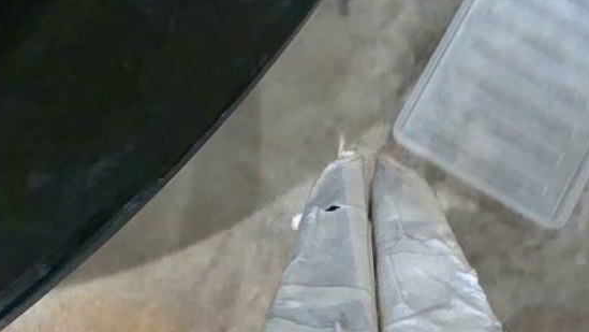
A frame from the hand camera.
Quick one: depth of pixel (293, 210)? 64.5 centimeters
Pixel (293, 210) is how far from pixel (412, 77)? 17.5 centimeters
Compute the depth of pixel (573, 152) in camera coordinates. 67.2 centimeters
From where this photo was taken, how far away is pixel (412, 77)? 68.2 centimeters
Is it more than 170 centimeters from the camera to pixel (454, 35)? No
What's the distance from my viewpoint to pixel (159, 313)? 61.4 centimeters
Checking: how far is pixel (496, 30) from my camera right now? 69.7 centimeters
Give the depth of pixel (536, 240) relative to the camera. 65.1 centimeters
